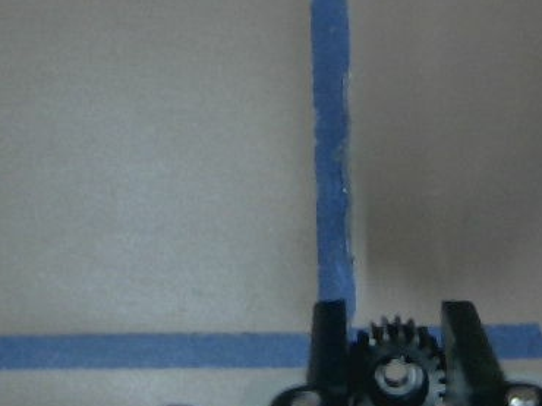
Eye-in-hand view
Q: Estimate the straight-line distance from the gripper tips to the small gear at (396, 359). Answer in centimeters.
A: 1.1 cm
